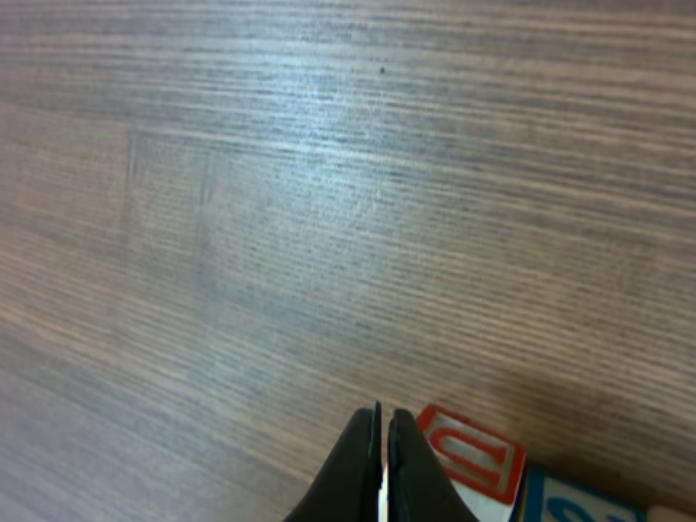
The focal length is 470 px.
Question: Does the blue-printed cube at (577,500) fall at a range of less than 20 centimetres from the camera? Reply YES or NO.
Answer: YES.

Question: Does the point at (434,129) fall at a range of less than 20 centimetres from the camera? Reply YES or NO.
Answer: YES.

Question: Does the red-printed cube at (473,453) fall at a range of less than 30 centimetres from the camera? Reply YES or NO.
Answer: YES.

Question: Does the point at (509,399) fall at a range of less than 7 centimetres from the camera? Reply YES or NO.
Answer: NO.

